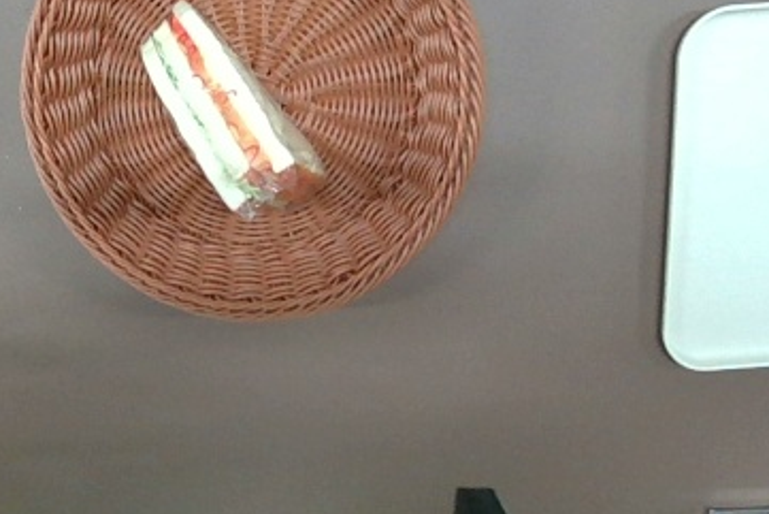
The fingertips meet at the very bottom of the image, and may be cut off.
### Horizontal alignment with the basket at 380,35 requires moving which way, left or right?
My answer: right.

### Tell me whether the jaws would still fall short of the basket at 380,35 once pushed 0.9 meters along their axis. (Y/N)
N

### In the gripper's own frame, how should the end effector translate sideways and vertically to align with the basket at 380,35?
The gripper should go 0.083 meters to the right and 0.119 meters up.

